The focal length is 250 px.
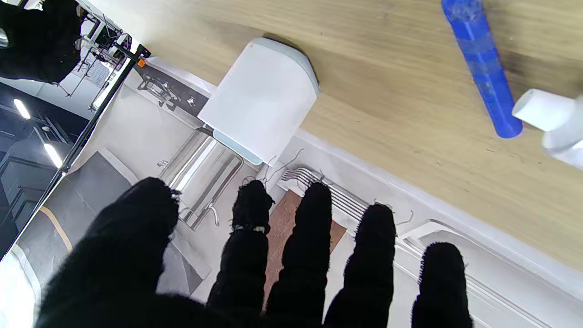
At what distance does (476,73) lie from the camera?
5.17 inches

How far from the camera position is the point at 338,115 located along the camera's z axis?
36.6 centimetres

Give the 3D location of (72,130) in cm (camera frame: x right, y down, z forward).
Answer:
(-348.5, -71.5, 401.6)

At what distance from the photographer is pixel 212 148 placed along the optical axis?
73.4 centimetres

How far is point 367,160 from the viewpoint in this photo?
0.494 m

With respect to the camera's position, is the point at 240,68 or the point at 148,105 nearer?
the point at 240,68

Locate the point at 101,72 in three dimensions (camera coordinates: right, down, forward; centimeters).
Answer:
(-307.6, -169.2, 412.1)

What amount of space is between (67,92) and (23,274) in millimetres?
4592

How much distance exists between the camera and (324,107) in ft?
1.212

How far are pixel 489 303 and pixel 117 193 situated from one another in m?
1.015

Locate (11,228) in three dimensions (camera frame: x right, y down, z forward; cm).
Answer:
(-337.9, 66.6, 299.6)

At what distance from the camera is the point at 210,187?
69.9cm

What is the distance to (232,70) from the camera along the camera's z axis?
0.268 m

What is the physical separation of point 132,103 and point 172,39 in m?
0.487

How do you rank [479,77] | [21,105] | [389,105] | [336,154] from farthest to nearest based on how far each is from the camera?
[21,105], [336,154], [389,105], [479,77]

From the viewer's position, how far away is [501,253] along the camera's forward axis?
15.88 inches

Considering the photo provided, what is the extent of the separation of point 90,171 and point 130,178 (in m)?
0.214

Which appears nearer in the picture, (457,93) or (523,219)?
(457,93)

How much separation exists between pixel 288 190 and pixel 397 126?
34.4 cm

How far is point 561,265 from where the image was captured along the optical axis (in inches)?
14.15

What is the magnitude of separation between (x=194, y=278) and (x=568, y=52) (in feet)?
2.380

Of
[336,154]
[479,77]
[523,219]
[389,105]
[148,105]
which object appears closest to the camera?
[479,77]

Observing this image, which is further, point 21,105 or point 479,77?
point 21,105
